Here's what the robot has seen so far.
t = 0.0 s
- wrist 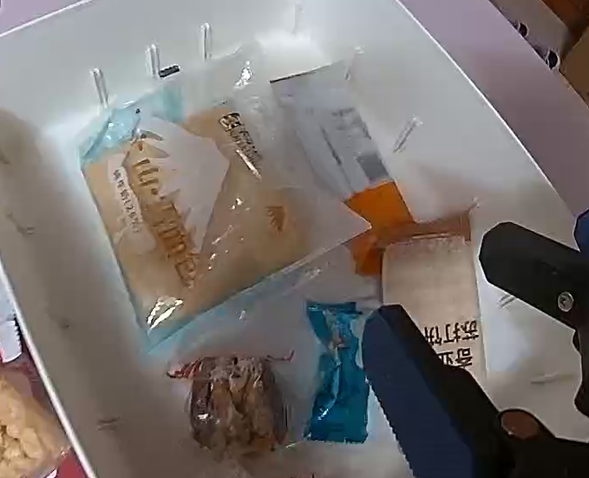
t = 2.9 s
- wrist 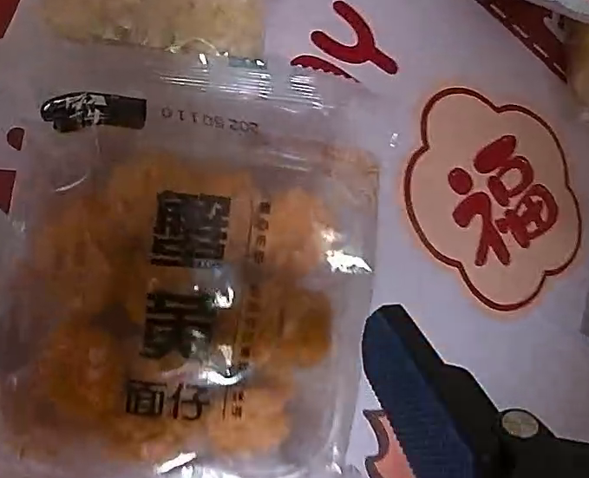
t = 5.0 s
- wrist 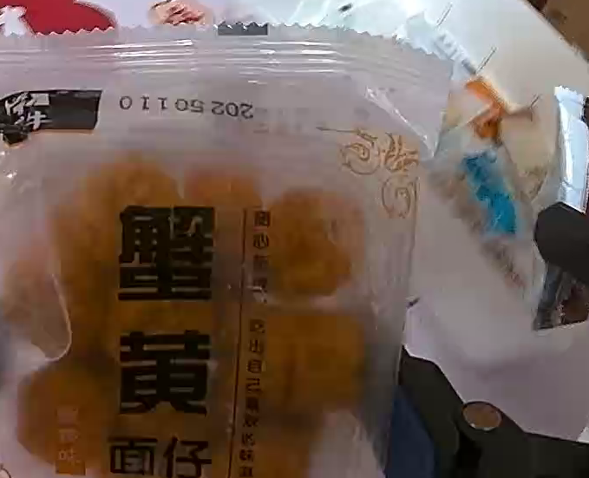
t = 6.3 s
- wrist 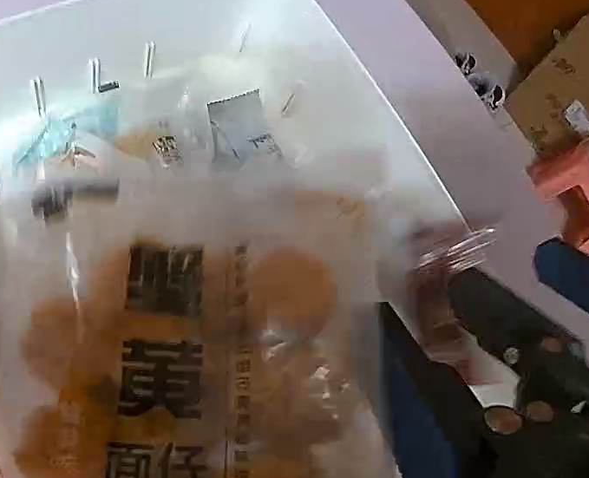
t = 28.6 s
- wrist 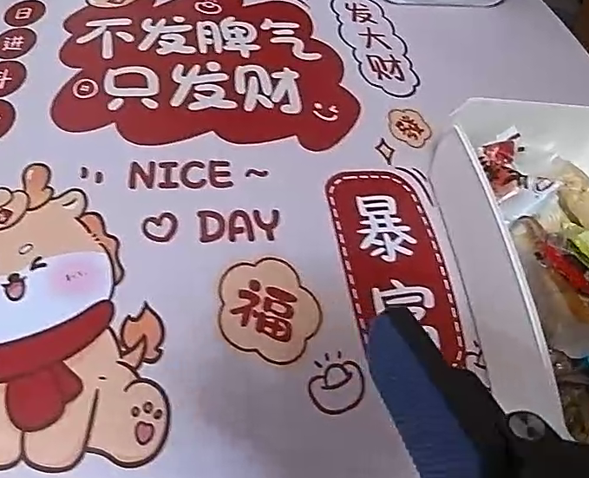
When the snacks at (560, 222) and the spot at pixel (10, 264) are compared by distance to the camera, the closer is the spot at pixel (10, 264).
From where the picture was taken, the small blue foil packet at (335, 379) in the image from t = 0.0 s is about 10.7 inches away.
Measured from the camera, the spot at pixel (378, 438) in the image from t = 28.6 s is 14.6 inches away.
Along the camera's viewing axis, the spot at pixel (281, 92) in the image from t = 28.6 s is 21.9 inches out.
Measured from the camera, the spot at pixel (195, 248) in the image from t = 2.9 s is 4.4 inches away.
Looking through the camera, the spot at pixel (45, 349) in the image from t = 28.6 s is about 14.0 inches away.
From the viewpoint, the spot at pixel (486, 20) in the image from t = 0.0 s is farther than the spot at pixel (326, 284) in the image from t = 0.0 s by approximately 4.4 inches.
